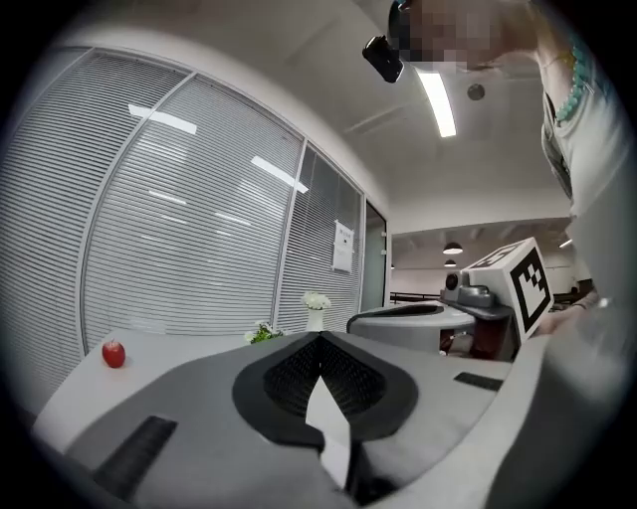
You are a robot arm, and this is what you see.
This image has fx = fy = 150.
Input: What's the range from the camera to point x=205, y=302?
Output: Around 67.0 centimeters.
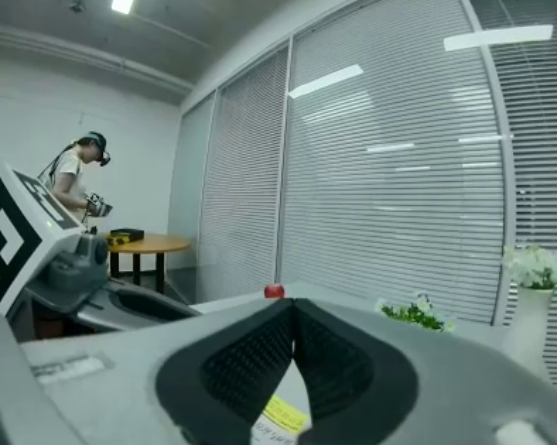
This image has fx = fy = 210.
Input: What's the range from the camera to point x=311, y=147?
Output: Around 114.7 centimeters.
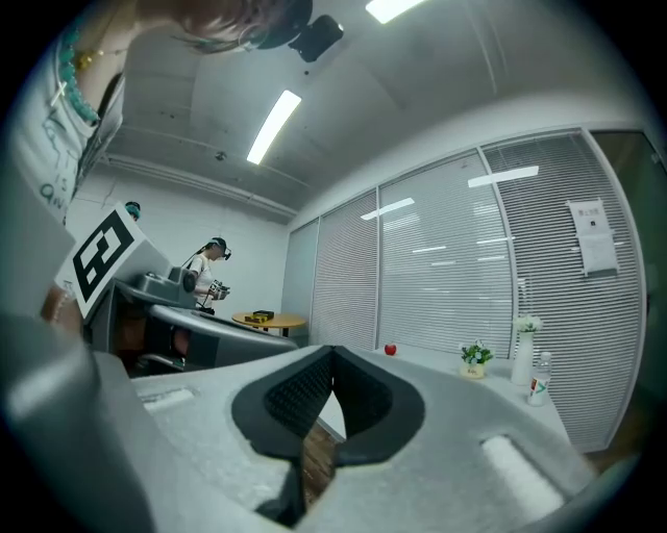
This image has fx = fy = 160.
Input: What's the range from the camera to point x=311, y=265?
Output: Around 249.9 centimeters.
